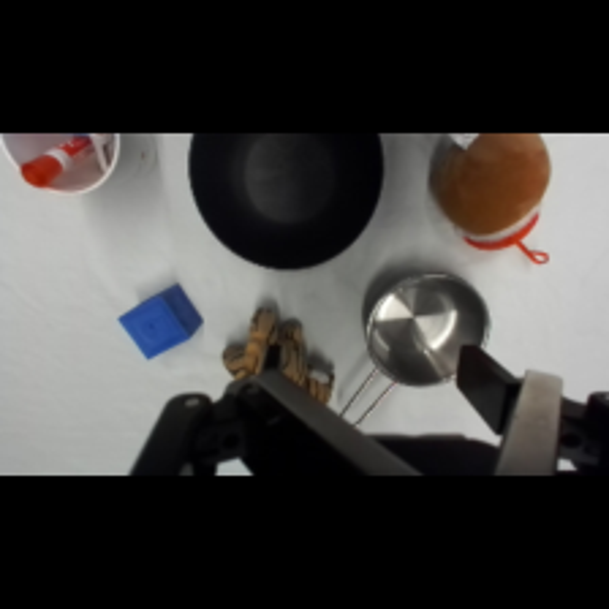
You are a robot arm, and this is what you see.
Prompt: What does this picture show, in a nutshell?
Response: It shows a gripper's view of a white surface scattered with a dark pan or bowl, a metal cup, a blue block and a few other small items.

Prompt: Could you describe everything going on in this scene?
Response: A pale surface is seen from above, with a large dark round pan or bowl at the top, a shiny metal cup with a wire-like handle, and a blue block on the left. A white container holding a red-orange item sits in the top left corner, and a brownish object with a red rim and loop is at the top right. A tan and dark patterned object lies near the middle, and gripper parts reach in from the bottom edge.

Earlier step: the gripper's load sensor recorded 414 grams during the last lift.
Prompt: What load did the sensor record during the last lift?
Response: 414 grams

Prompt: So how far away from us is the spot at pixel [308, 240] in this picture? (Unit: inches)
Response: 13.9 inches

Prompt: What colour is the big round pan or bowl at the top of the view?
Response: Black

